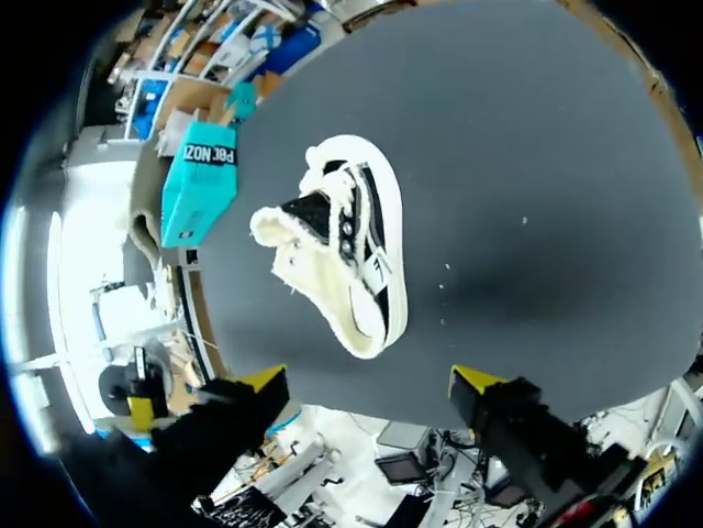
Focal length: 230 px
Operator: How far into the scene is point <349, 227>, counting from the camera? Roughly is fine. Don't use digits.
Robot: two hundred three millimetres
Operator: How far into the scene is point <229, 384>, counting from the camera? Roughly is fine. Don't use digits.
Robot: sixty-eight millimetres
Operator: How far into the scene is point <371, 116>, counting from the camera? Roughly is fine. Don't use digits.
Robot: two hundred fifty-five millimetres
